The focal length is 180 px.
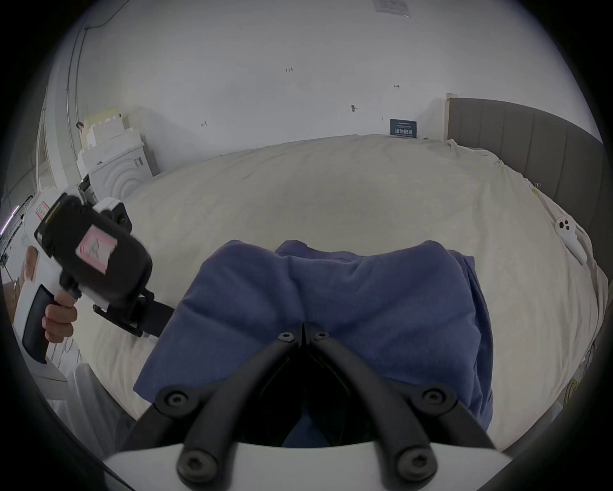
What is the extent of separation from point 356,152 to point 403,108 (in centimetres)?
72.4

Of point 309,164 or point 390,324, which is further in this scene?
point 309,164

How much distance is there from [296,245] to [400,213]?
6.20 inches

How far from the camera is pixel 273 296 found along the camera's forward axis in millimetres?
129

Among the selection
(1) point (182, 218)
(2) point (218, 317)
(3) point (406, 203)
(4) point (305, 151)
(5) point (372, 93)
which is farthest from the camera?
(5) point (372, 93)

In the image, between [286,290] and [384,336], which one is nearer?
[384,336]

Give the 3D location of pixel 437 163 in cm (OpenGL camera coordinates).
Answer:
(36.4, 23.1, -38.7)

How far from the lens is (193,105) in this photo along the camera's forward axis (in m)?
0.84

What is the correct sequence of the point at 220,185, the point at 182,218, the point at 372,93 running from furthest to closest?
the point at 372,93
the point at 220,185
the point at 182,218

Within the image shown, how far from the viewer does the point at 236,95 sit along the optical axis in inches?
32.21

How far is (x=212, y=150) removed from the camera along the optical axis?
1.06 metres

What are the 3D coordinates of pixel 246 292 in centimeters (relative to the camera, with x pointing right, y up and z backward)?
(-4.5, -3.5, -12.9)

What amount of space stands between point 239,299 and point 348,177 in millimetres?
308

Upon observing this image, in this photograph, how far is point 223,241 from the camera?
23.1cm

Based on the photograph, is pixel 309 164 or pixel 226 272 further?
pixel 309 164

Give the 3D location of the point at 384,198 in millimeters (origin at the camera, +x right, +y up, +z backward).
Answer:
(124, 74, -265)

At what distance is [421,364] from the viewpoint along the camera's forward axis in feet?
0.28

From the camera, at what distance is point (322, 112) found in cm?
86.6

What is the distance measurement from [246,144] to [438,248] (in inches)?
48.57

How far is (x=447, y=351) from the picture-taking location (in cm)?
8.3

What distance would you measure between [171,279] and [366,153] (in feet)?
1.84

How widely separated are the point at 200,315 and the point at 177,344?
0.03 meters

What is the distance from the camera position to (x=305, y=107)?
2.819 feet
